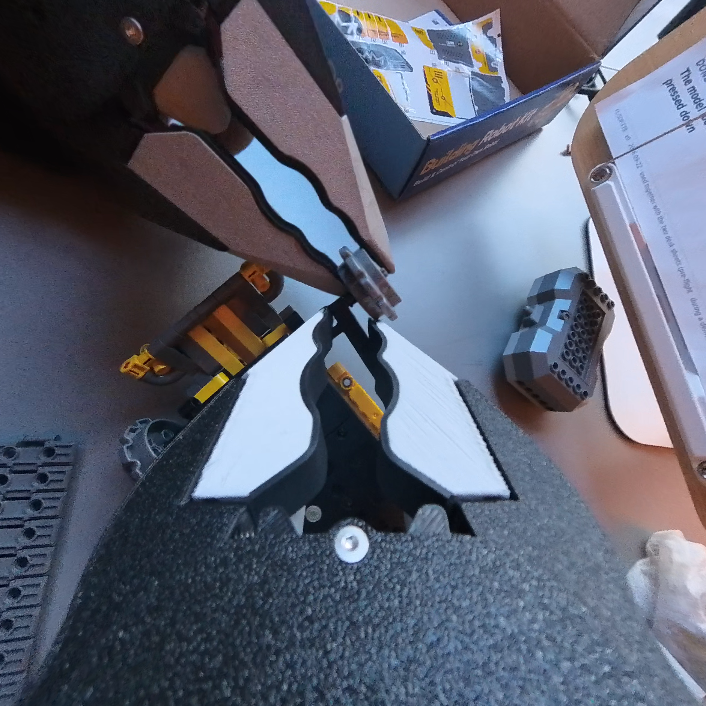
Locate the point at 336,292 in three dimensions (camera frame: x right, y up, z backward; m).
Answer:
(-0.008, 0.029, -0.144)

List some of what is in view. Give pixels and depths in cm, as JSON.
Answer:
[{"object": "grey table", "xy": [461, 232], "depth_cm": 26.1}, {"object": "thin black rod", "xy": [350, 329], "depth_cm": 14.3}, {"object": "grey wheel", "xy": [149, 438], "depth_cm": 15.0}]

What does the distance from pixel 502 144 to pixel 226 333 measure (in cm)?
30.3

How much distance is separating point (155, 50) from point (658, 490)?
0.395 m

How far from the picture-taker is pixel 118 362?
0.578ft

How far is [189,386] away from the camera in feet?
0.593

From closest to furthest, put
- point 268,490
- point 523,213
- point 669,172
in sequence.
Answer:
point 268,490 → point 669,172 → point 523,213

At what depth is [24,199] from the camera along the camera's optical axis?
18.5 centimetres

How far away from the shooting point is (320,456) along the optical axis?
74mm

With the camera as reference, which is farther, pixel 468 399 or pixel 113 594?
pixel 468 399

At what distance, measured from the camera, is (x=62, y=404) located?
0.165m

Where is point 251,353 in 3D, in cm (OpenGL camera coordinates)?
(-5.2, 0.0, -15.5)

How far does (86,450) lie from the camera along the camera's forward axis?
162 millimetres

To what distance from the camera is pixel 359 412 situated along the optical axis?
5.71 inches

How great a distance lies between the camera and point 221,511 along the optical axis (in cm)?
6.1

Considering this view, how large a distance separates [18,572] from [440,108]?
1.418 ft

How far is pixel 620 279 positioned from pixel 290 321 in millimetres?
224

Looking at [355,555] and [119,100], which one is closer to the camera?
[355,555]
